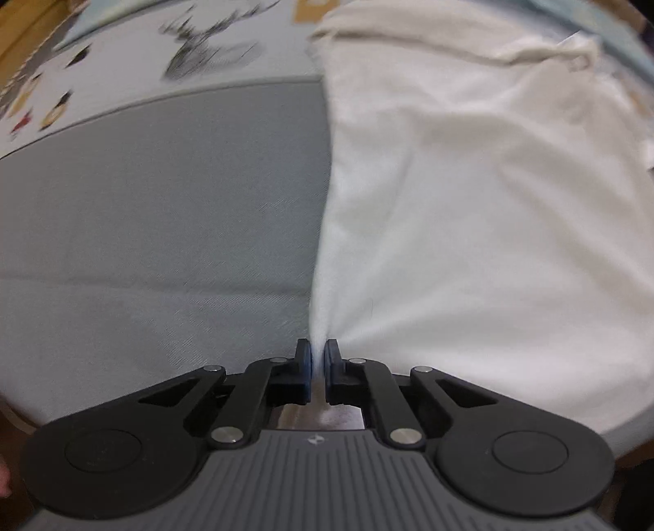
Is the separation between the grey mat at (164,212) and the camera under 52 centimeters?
Yes
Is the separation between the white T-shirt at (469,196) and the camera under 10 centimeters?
No
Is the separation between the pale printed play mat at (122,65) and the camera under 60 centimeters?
Yes
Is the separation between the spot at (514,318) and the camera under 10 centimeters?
No
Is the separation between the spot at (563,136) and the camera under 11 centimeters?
No
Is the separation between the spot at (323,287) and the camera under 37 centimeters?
Yes
